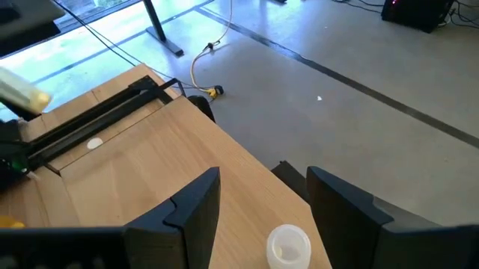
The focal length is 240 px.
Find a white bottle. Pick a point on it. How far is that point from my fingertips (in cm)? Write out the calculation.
Where the fingertips would meet: pixel (267, 175), depth ≈ 10.9 cm
White bottle: pixel (290, 245), depth ≈ 17.6 cm
Forward = object depth - fingertip depth = 17.6 - 10.9 = 6.7 cm
Right of the fingertips ≈ 2.3 cm
Down from the fingertips ≈ 6.3 cm
Total distance = √(forward² + right² + down²) = √(6.7² + 2.3² + 6.3²) = 9.5 cm
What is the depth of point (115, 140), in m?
0.35
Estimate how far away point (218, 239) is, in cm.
24.3
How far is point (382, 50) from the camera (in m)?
2.05
